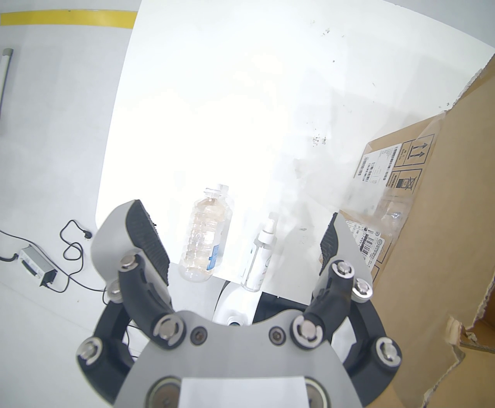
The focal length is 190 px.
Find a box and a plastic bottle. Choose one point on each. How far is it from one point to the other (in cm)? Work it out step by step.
Box: at (425, 233), depth ≈ 13.2 cm
Plastic bottle: at (198, 259), depth ≈ 32.6 cm
Difference across the image ≈ 22.8 cm
Depth difference = 32.6 - 13.2 = 19.4 cm
Straight-line distance = sqrt(difference across the image^2 + depth difference^2) = sqrt(22.8^2 + 19.4^2) = 29.9 cm
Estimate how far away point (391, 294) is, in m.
0.144
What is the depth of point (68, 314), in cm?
113.3
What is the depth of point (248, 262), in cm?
34.5
